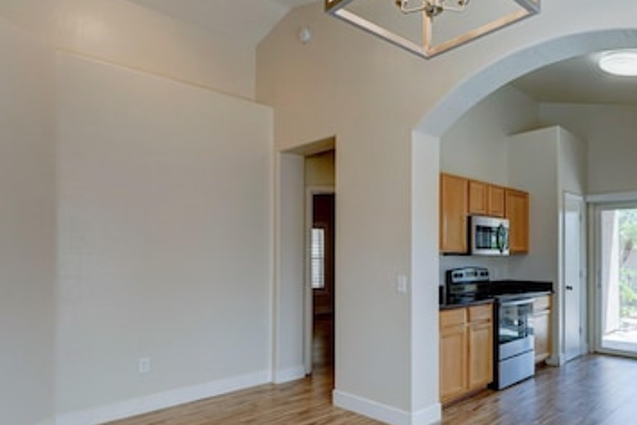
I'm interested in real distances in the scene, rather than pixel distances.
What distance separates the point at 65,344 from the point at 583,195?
5.84 meters

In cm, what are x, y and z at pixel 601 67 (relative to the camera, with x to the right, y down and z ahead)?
(256, -131, 399)

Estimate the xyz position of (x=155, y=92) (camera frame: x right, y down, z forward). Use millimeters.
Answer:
(-1313, -988, 4400)

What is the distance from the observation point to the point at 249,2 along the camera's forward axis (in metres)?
4.77

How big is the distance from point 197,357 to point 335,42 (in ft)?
10.1

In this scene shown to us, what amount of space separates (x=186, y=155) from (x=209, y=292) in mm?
1244

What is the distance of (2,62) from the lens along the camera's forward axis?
11.6ft

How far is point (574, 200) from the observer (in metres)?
5.65

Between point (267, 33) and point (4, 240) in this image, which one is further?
point (267, 33)

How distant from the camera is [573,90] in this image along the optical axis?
5.36 meters

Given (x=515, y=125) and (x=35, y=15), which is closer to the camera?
(x=35, y=15)

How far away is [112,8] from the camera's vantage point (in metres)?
4.62

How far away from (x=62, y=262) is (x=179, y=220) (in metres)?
0.91

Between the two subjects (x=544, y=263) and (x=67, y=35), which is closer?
(x=67, y=35)

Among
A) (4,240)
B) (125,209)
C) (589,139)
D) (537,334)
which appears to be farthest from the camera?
(589,139)

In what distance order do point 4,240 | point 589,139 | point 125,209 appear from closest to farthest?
point 4,240 → point 125,209 → point 589,139

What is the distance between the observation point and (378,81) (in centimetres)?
386

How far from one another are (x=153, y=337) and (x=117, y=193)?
4.01 ft

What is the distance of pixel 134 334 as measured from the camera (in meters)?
4.15

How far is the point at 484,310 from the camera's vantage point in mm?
4306

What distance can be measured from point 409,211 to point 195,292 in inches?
84.0

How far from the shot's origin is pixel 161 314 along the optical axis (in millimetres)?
4288

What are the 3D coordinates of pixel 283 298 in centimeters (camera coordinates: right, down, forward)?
(-32, 89, 492)
